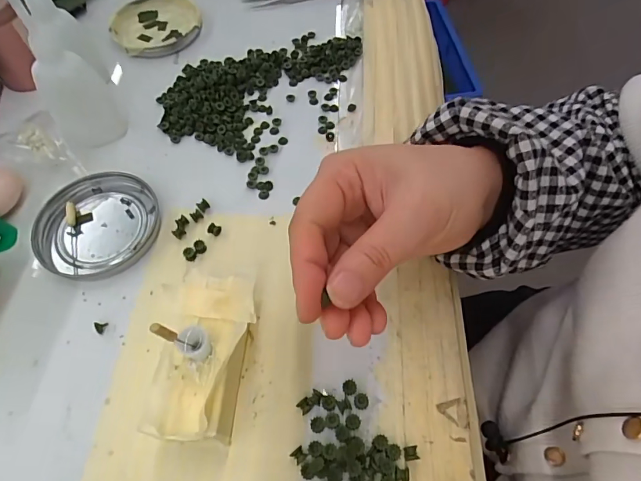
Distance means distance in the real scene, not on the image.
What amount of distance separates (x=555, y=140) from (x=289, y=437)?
22.7 cm

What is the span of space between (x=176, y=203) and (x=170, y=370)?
0.12 m

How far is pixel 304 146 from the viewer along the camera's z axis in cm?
31.9

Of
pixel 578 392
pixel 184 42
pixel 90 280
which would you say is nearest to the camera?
pixel 578 392

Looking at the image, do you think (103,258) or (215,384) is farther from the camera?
(103,258)

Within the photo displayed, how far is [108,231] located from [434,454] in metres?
0.24

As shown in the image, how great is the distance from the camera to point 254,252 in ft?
0.90

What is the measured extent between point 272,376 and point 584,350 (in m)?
0.17

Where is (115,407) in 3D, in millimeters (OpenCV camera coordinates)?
(-111, 90, 229)

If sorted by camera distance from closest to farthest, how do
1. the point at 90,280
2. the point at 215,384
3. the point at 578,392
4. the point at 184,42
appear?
the point at 215,384, the point at 578,392, the point at 90,280, the point at 184,42

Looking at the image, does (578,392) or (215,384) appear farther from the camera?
(578,392)

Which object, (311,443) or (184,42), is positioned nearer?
(311,443)

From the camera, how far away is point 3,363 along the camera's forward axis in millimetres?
240

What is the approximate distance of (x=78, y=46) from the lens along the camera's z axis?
31.2cm

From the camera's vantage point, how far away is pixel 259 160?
308 mm

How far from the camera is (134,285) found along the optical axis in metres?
0.26

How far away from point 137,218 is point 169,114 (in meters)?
0.09

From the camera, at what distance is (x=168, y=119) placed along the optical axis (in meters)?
0.33

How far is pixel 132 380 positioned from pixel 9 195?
0.533 ft

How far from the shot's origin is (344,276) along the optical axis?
0.578 feet

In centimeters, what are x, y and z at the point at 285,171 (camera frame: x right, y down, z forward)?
(-2.6, -5.0, 30.5)

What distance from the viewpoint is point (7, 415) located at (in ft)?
0.74

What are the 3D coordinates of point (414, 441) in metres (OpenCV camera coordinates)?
(0.048, 0.103, 0.217)
